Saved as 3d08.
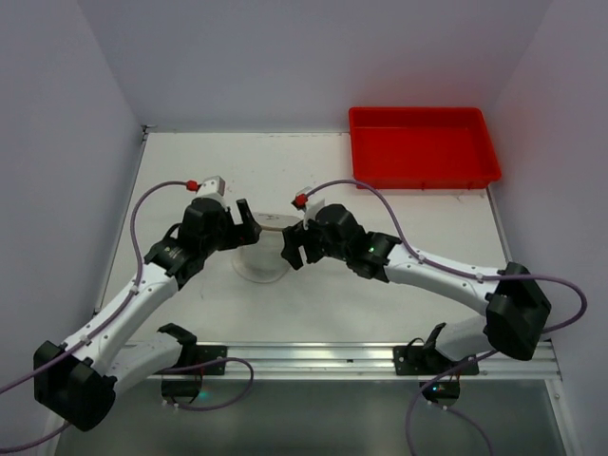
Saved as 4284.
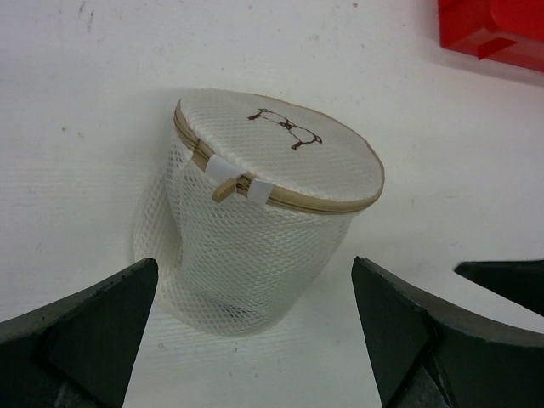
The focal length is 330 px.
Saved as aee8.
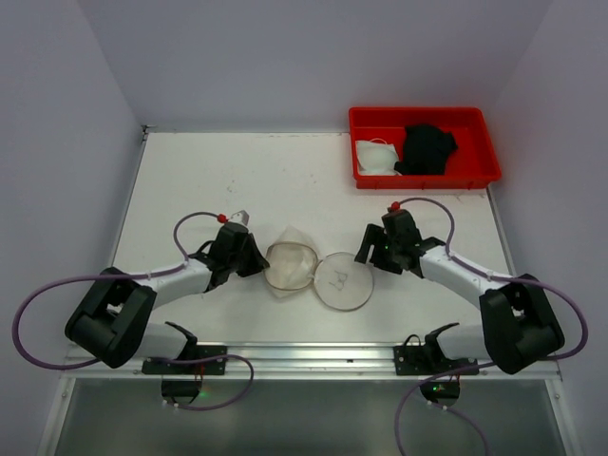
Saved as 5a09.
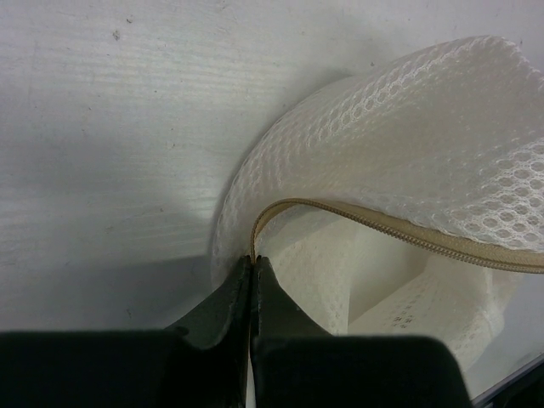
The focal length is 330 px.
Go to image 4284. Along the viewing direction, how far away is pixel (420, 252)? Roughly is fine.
15in
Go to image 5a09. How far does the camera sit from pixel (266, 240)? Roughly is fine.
6in
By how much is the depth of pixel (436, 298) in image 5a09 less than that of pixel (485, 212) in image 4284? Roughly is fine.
9in
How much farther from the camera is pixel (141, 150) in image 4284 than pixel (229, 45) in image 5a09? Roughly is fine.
6in
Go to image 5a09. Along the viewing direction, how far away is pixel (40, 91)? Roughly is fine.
4in
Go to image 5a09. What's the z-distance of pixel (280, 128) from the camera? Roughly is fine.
6in
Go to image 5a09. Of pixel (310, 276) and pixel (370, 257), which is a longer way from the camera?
Pixel (370, 257)
